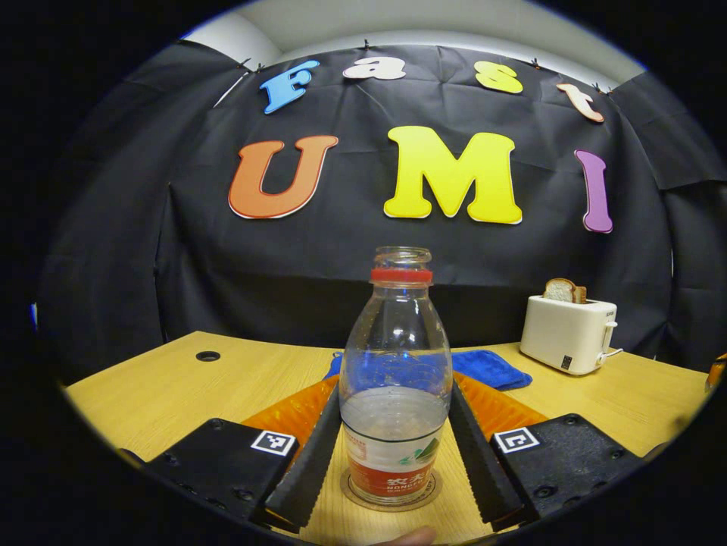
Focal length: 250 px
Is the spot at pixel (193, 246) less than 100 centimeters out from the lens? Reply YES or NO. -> YES
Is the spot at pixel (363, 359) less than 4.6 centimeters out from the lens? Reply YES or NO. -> NO
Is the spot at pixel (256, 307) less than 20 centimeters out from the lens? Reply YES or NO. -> NO
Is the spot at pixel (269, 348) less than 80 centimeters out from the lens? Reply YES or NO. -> YES
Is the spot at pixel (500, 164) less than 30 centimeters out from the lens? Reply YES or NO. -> NO
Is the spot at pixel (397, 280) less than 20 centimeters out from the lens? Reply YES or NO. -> YES
